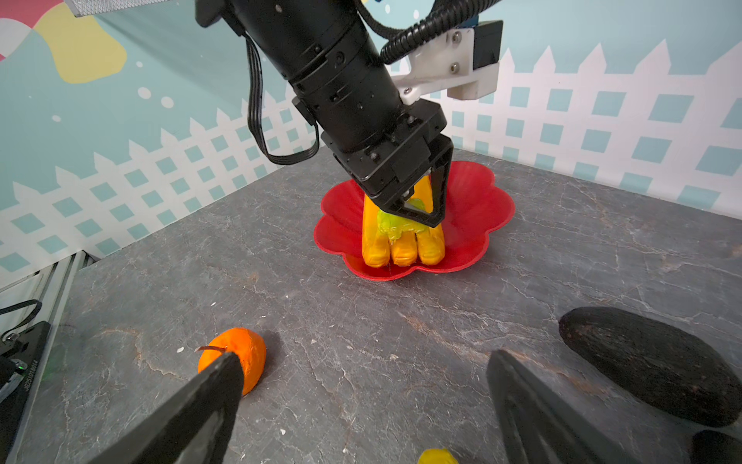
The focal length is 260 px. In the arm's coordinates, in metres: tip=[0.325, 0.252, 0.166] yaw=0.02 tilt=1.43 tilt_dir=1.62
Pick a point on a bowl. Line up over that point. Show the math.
Bowl: pixel (478, 200)
Where the gripper would land: below the picture
Gap right in the picture ≈ 0.138 m
Gap up in the picture ≈ 0.254 m
Picture right, in the arm's axes = (cos(yaw), sin(yaw)) = (cos(0.02), sin(0.02)) = (1.000, 0.020)
Picture up, in the arm's axes = (-sin(yaw), cos(yaw)) = (-0.020, 1.000)
Move = gap right * picture right + gap up * picture up = 0.138 * (1.000, 0.020) + 0.254 * (-0.020, 1.000) = (0.133, 0.257) m
Goal = tip + move = (0.325, 0.252) + (0.133, 0.257) = (0.458, 0.509) m
Length of the move = sqrt(0.133^2 + 0.257^2) = 0.289 m
Lined up before the move (within 0.02 m)? 0.289 >= 0.02, so no
